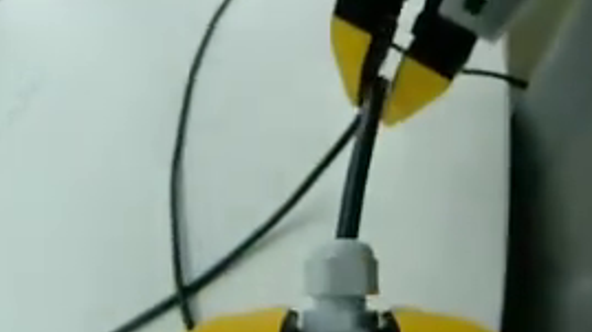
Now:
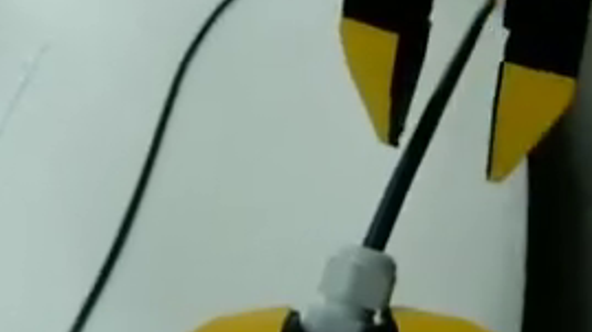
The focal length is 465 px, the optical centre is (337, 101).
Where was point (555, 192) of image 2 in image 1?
[527, 264]
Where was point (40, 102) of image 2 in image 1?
[29, 129]
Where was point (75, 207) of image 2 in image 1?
[56, 238]
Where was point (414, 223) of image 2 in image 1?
[390, 285]
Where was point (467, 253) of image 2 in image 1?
hidden
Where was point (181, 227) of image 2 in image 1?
[161, 270]
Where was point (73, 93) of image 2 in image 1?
[64, 126]
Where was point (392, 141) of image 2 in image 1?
moved
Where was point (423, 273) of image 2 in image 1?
hidden
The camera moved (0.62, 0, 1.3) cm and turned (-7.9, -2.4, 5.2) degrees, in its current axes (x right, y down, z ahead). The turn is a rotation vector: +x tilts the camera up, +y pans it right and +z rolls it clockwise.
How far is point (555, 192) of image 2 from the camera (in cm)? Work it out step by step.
Match in image 1: (527, 264)
Lens distortion: too large to triangulate
Estimated depth ≈ 22.1 cm
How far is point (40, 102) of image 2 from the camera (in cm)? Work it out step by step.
Match in image 1: (29, 129)
Lens distortion: too large to triangulate
Estimated depth ≈ 45.7 cm
